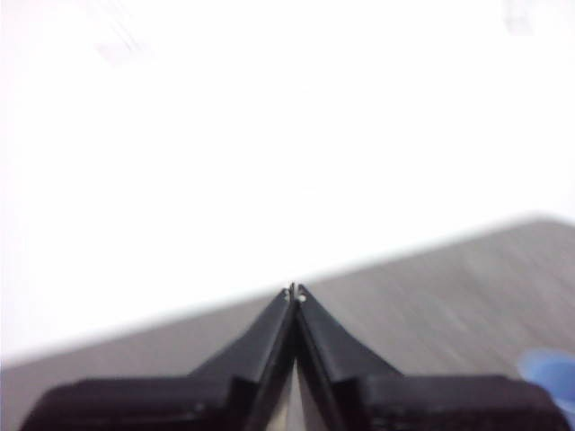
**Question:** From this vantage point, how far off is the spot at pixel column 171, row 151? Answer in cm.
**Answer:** It's roughly 72.2 centimeters from the lens.

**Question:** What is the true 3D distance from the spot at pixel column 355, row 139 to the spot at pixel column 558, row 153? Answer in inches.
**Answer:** The distance is about 22.8 inches.

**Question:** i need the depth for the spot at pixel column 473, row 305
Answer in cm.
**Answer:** 75.3 centimeters or so.

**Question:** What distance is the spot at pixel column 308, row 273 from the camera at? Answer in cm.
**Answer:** Depth: 88.8 centimeters.

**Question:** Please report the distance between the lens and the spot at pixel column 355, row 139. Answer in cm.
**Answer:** 83.9 centimeters, roughly.

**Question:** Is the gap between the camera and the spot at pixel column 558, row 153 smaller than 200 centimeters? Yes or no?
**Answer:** Yes.

